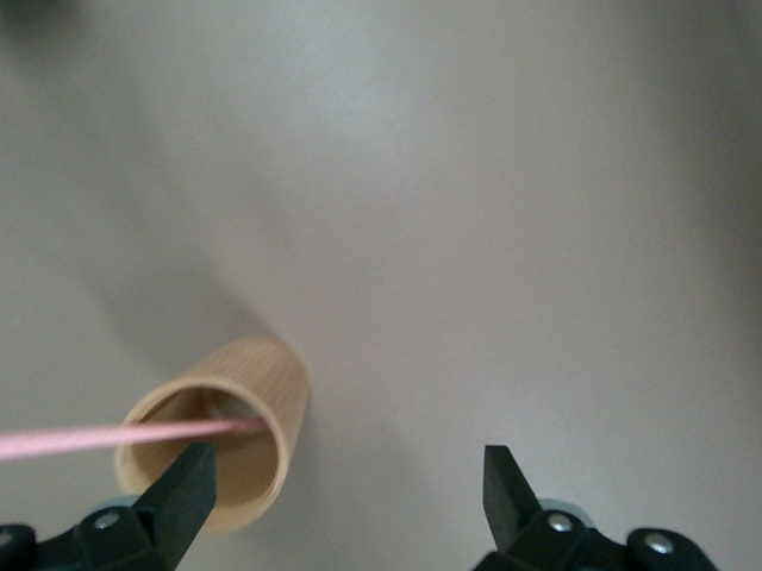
Sliding the tan cup at <255, 377> toward the pink chopstick at <91, 440>? Push it left or right, as the camera sees it? -> left
For an arm entering from the left edge of the camera's view, which of the tan cup at <255, 377> or the pink chopstick at <91, 440> is first in line? -> the pink chopstick
